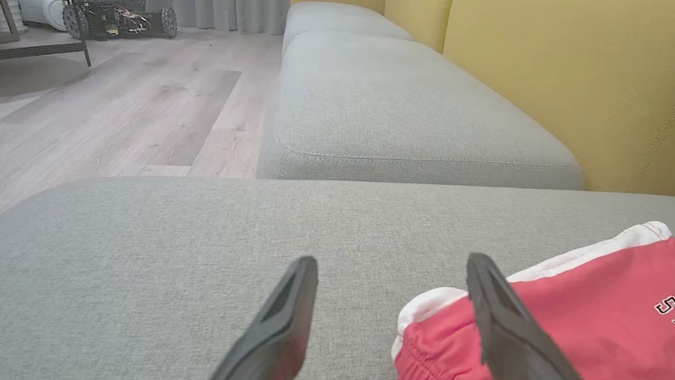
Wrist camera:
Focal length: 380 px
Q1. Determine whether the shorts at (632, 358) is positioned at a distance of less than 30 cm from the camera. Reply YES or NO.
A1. YES

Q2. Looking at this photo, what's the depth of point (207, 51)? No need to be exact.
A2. ~275 cm

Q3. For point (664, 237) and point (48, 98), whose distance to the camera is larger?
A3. Point (48, 98)

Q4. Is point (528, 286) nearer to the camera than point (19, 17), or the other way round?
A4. Point (528, 286)

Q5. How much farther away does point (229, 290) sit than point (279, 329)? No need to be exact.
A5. ~19 cm

